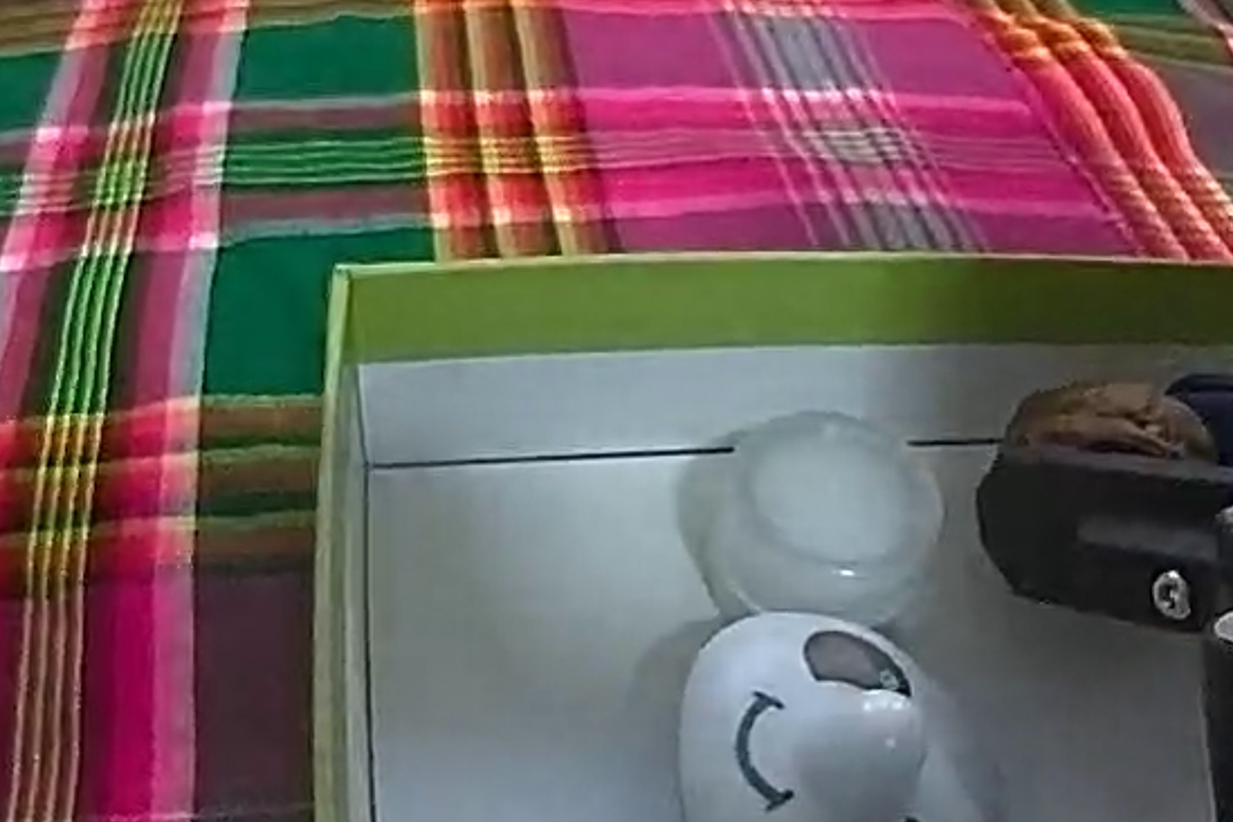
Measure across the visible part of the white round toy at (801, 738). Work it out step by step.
Actual size ≈ 3.5 cm
Edge pixels: (680, 704), (987, 791)
Size in the image = √((987 − 680)² + (791 − 704)²) = 319 px
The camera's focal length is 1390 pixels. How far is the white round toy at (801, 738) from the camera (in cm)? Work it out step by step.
Depth = focal length × actual size / size in the image = 1390 × 3.5 / 319 = 15.3 cm
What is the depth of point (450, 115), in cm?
24.0
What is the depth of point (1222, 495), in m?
0.139
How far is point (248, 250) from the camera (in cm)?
20.7
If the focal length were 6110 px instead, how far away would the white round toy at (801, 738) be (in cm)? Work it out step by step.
Depth = focal length × actual size / size in the image = 6110 × 3.5 / 319 = 67.0 cm
